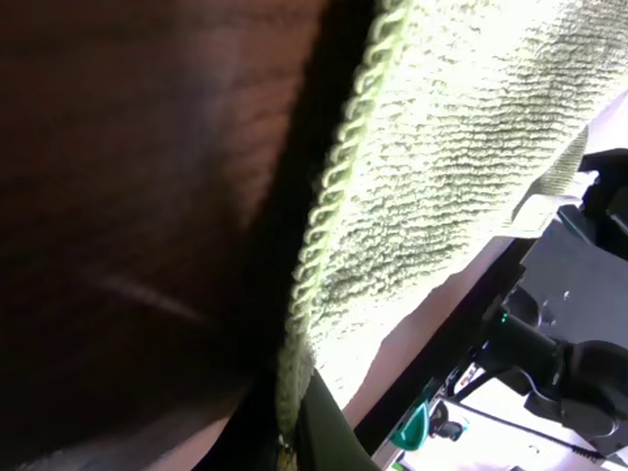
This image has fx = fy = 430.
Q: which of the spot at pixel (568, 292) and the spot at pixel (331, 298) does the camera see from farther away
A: It would be the spot at pixel (568, 292).
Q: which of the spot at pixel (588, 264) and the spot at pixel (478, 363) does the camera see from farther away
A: It would be the spot at pixel (588, 264).
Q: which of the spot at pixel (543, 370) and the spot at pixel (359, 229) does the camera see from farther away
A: It would be the spot at pixel (543, 370).
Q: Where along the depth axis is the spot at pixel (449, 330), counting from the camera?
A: It's about 15.9 inches away.
